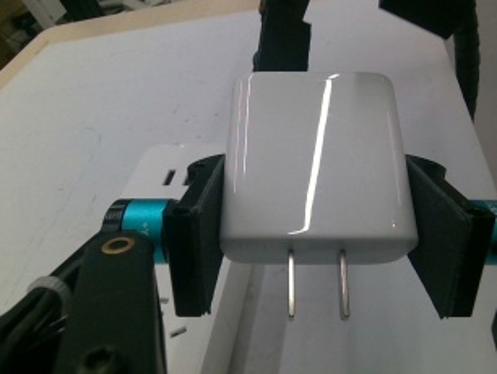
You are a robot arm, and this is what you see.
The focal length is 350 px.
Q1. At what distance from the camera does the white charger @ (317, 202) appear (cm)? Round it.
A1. 9 cm

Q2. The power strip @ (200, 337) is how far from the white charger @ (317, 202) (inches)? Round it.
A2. 4 in

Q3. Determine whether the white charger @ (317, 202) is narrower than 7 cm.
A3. Yes

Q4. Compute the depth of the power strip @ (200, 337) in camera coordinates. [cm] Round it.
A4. 15 cm

